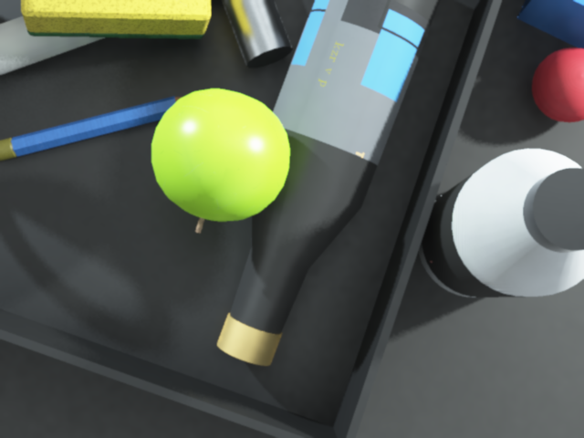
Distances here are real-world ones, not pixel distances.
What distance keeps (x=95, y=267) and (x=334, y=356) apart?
0.139 m

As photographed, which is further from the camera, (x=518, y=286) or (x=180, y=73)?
(x=180, y=73)

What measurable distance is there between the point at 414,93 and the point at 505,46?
59 mm

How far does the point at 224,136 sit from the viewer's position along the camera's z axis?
0.359 metres

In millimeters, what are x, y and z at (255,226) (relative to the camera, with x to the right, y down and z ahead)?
(-18, 4, 425)

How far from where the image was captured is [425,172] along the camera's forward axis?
1.417ft

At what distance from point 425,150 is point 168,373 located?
0.606 ft

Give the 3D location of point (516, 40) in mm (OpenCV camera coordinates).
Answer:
(127, -101, 476)

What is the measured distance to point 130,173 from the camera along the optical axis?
464 millimetres

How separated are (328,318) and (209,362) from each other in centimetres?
6.9

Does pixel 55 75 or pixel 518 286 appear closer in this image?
pixel 518 286

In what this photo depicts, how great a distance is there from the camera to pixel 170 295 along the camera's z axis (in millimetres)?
458

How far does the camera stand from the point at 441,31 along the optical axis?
47.3cm

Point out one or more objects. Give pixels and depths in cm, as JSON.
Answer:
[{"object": "ball", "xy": [560, 85], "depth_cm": 43.6}, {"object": "bottle", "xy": [509, 228], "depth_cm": 32.5}]

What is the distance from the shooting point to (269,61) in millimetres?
465

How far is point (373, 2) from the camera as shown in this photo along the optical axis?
0.400 m

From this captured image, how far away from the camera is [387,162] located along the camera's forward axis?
1.527 feet

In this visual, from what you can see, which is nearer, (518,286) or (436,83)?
(518,286)
